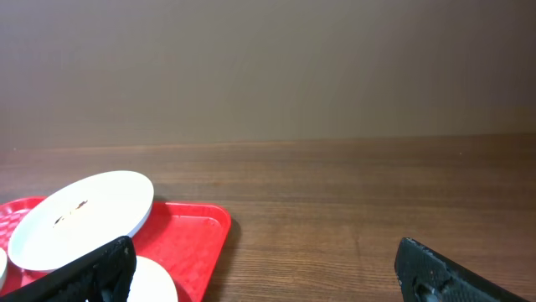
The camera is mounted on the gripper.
How far is the back plate at (79, 219) displaced sideways from the gripper fingers? [cm] -> Left: 28.0 centimeters.
Tool tip moves 30 centimeters along its heading. Still short of the tray at (197, 231) afterwards? Return a boolean. -> False
So is the tray at (197, 231) left of the fingers, or right of them? -> Left.
